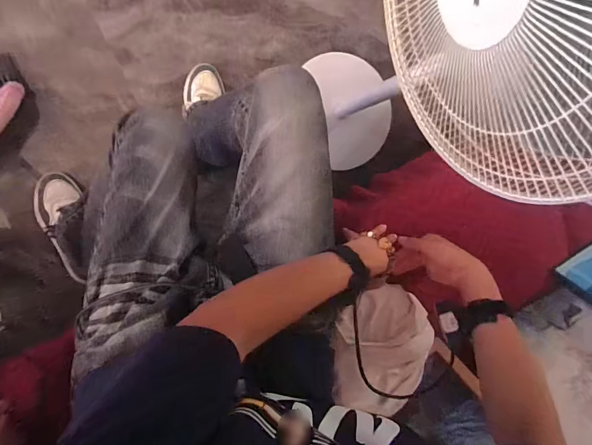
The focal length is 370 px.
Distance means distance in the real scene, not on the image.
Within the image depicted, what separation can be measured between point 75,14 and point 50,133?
28.6 centimetres

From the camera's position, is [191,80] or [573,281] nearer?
[573,281]

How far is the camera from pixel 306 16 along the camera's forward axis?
1.01 metres

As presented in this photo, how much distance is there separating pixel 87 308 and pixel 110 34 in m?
0.73

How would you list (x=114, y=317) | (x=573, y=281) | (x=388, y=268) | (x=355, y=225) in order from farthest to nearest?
(x=573, y=281), (x=355, y=225), (x=388, y=268), (x=114, y=317)

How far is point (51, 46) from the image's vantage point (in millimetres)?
873

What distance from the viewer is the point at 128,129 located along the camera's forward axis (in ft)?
1.97

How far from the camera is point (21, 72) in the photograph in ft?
2.82

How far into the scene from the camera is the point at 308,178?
1.733 ft

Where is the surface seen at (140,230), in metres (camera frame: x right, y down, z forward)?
(-0.212, 0.010, 0.508)

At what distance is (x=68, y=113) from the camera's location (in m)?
0.90

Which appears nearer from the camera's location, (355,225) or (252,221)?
(252,221)

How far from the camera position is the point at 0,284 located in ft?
2.89

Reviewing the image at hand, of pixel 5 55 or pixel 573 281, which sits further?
pixel 5 55

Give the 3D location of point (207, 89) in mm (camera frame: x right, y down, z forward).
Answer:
(-219, -329, 920)

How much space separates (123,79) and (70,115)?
0.509 ft

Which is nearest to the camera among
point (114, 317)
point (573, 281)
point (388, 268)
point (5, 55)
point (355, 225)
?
point (114, 317)

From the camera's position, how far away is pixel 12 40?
33.76 inches

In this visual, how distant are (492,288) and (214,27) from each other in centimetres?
88.3

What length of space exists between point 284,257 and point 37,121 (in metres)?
0.76

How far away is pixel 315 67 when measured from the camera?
1034mm

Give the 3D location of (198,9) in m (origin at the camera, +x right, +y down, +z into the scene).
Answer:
(-0.245, -0.536, 0.936)

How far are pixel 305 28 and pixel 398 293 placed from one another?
0.76m
